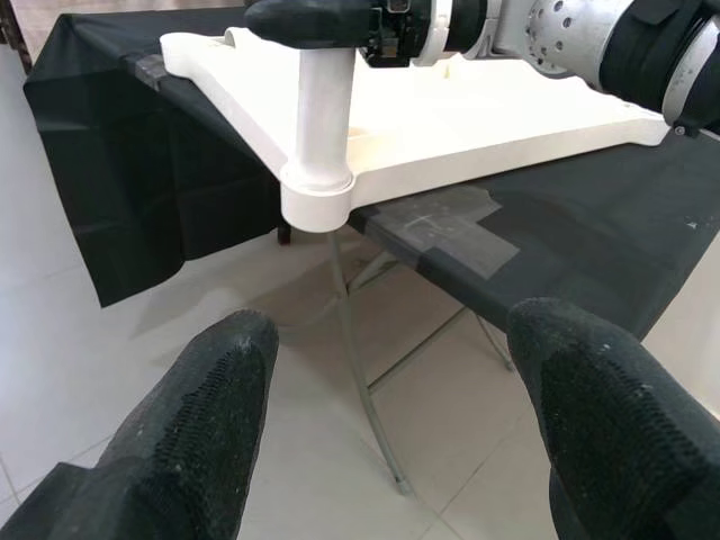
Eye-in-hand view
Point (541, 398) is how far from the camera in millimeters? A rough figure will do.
Roughly 86 mm
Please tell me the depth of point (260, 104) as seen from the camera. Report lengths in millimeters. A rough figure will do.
Roughly 439 mm
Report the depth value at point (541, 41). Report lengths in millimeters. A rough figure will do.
Roughly 272 mm
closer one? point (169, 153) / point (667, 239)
Point (667, 239)
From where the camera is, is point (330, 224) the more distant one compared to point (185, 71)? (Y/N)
N
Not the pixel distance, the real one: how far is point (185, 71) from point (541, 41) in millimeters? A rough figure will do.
Roughly 422 mm
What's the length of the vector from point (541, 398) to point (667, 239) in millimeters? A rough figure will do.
Roughly 408 mm
